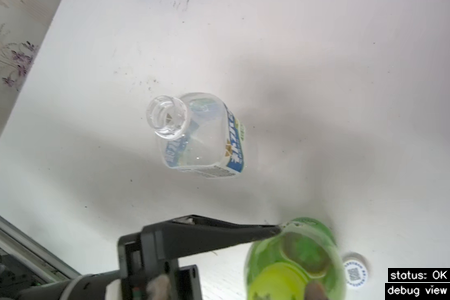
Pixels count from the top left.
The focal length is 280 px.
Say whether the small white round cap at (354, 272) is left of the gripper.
No.
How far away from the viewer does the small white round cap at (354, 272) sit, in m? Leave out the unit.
0.312
